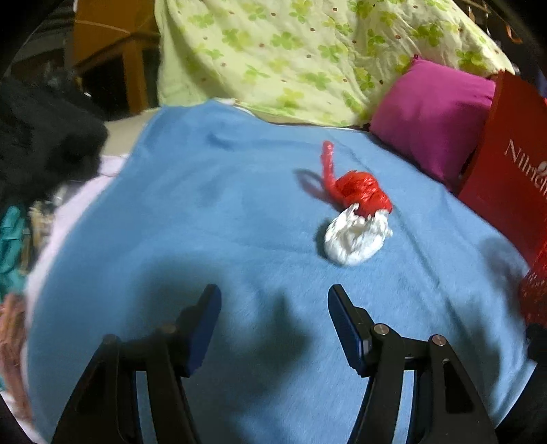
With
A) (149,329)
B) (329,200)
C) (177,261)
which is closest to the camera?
(149,329)

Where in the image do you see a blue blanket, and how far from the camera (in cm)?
(205,222), 25.4 cm

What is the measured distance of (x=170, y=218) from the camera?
25.8 centimetres

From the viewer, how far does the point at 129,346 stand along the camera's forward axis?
59 mm

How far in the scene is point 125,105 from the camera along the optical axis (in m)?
0.608

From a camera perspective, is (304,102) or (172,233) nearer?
(172,233)

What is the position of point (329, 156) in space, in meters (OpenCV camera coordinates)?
(0.074, -0.087, 0.262)

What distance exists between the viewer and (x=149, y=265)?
0.657 ft

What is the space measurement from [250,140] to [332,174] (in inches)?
10.43

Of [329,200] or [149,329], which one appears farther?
[329,200]

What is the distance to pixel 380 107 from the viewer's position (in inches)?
20.65

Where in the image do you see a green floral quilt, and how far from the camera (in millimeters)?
[291, 54], 662 millimeters

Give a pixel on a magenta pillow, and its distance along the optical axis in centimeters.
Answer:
(431, 116), 33.7 centimeters

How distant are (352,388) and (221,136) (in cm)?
51.8

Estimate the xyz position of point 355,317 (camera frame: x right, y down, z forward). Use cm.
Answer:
(3.7, 4.2, 8.2)

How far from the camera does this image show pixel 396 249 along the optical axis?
21.5cm

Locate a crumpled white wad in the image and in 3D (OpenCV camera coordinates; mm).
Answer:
(354, 236), at (76, 13, 187)

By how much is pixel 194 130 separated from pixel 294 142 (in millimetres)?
247

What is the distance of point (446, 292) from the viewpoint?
0.541 feet

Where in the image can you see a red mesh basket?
(538,284)

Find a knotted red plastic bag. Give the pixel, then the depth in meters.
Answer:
[359, 191], 0.242 meters

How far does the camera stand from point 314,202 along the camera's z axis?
0.930ft
